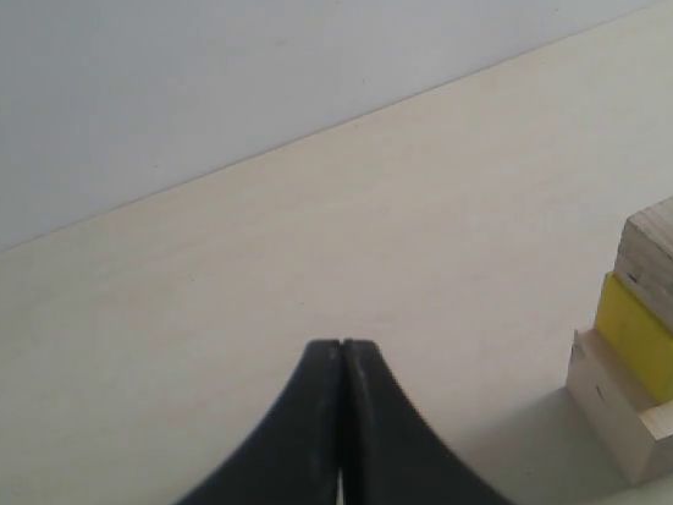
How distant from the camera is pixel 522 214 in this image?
22.45 inches

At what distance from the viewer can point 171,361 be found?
21.34 inches

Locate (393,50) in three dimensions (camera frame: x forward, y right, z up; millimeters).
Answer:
(666, 64, 226)

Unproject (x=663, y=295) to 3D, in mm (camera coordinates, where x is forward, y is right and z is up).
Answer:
(312, 168, -22)

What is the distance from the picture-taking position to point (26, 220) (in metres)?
0.67

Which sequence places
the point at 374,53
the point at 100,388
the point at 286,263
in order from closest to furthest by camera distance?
the point at 100,388 < the point at 286,263 < the point at 374,53

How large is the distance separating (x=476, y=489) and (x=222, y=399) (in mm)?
461

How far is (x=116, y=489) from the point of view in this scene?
0.48 metres

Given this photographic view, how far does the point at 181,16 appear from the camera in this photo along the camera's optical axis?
1.845 ft

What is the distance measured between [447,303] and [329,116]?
0.29 metres

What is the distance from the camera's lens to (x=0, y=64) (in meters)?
0.54

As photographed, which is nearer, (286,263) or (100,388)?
(100,388)

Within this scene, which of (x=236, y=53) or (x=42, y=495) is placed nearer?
(x=42, y=495)

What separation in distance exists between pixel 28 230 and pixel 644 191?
2.096ft

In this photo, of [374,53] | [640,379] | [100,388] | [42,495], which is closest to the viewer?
[640,379]

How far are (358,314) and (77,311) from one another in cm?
28.4

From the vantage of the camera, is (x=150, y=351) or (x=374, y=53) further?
(x=374, y=53)

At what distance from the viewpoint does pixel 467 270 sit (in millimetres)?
541

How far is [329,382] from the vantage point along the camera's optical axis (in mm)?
98

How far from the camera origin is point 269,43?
610 mm

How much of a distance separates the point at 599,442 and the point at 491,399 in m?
0.08

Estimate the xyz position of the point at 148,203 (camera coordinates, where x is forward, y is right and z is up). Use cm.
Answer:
(68.7, -21.4, 5.6)

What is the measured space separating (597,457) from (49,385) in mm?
456
